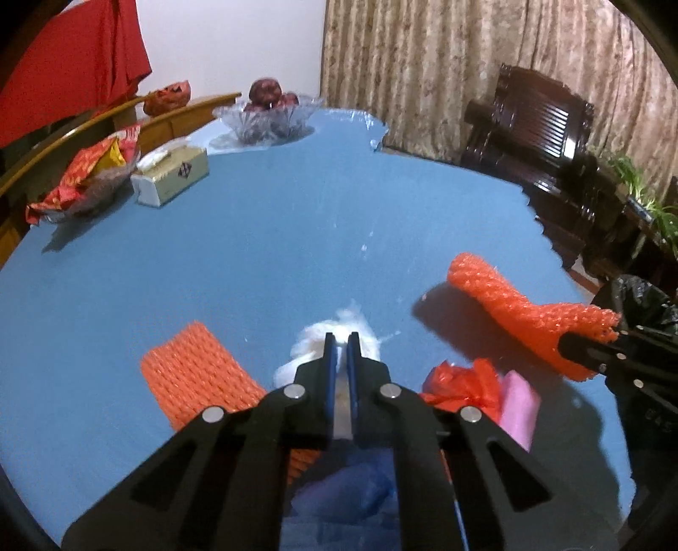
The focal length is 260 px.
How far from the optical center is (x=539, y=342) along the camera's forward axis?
0.132 meters

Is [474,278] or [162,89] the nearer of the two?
[474,278]

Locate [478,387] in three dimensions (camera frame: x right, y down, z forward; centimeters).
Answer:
(7.8, 6.2, 12.4)

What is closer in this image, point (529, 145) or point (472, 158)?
point (472, 158)

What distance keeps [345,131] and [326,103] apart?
77.64 inches

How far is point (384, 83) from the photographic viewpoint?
168.1 centimetres

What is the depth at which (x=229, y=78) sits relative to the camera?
4.110 feet

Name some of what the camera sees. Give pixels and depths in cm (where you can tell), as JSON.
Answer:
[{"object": "dark wooden chair", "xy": [543, 140], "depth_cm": 110.1}, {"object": "crumpled white plastic wad", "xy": [312, 341]}, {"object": "blue tablecloth", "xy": [263, 254], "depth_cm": 24.5}, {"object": "tissue box", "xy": [170, 180], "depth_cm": 31.0}, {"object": "glass fruit bowl", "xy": [267, 119]}, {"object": "red bag", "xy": [462, 382], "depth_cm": 13.2}]

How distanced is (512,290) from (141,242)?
38.8cm

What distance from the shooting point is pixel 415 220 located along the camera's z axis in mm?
296

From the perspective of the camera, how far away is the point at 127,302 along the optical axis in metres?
0.195

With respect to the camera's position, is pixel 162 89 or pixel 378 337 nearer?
pixel 378 337

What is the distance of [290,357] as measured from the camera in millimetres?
173

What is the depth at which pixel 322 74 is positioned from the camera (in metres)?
1.885

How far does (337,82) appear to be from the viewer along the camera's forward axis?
187.2cm

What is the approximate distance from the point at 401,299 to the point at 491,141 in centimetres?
129.9

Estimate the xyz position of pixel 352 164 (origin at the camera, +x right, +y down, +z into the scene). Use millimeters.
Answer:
(18, -187, 401)

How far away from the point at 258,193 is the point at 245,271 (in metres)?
0.153
